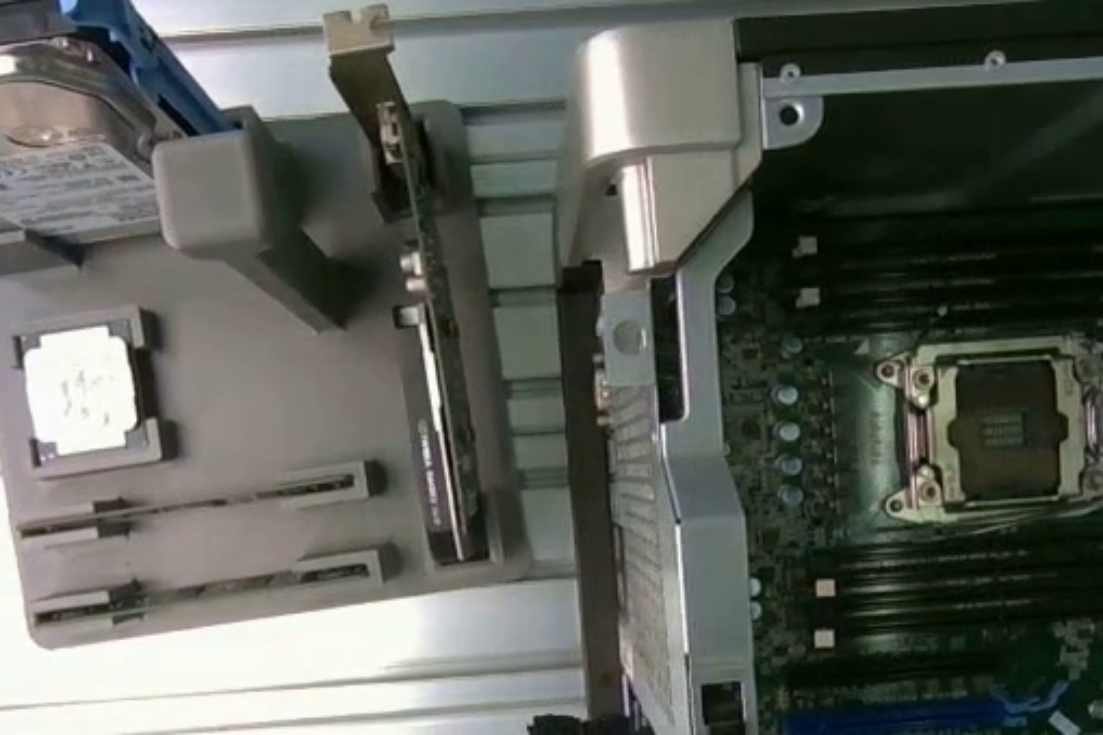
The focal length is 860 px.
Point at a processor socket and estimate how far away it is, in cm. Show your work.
Pixel: (1004, 419)
Opposite edges: (995, 342), (1006, 517)
Size in the image = sqrt((1006 - 995)**2 + (517 - 342)**2) = 175 px
Physical size ~ 7.3 cm
Distance = focal length * physical size / size in the image = 860 * 7.3 / 175 = 35.9 cm
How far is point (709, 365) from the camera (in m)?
0.220
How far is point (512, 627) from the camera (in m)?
0.369
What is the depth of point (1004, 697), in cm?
35.7
